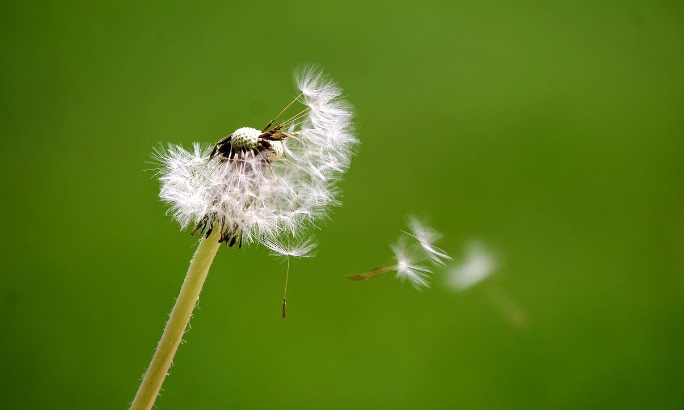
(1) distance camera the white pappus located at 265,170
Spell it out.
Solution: Twelve centimetres
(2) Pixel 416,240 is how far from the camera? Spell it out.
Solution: Sixteen centimetres
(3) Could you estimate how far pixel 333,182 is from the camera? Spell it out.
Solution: Thirteen centimetres
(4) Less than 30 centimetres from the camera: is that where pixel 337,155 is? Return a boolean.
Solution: True
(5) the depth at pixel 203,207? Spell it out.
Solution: Twelve centimetres
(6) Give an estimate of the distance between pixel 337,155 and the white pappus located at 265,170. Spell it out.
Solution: Two centimetres
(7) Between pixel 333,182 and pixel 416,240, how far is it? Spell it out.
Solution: Four centimetres
